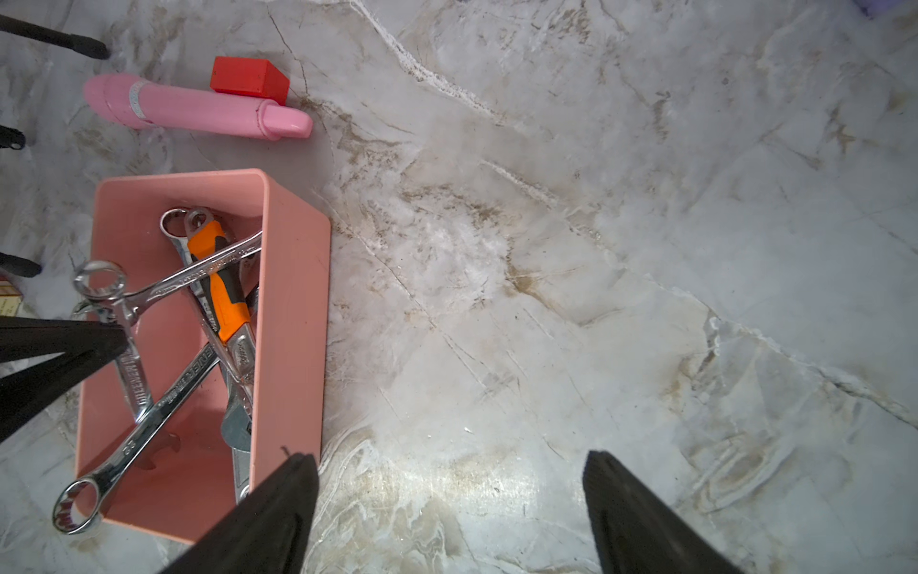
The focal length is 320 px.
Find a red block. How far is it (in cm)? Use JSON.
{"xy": [249, 77], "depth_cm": 28.2}
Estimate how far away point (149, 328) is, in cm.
27.4
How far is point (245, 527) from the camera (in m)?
0.066
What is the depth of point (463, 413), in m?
0.259
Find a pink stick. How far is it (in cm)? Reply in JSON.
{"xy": [199, 108], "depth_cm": 28.8}
